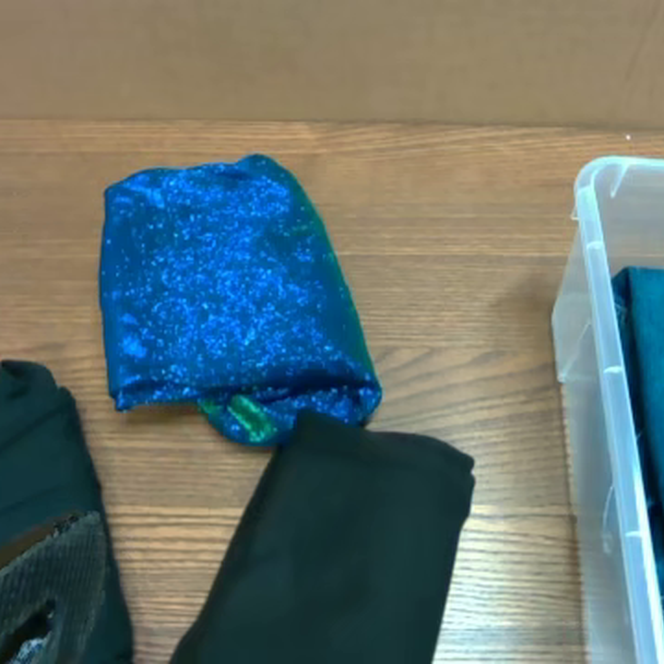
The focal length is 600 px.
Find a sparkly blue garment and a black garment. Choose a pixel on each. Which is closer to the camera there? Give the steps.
Sparkly blue garment: at (231, 325), depth ≈ 39.3 cm
Black garment: at (334, 578), depth ≈ 32.2 cm
Compare the depths: 32.2 < 39.3
Closer: black garment
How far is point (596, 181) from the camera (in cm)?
37.0
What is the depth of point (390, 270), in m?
0.494
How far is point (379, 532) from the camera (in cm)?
33.4
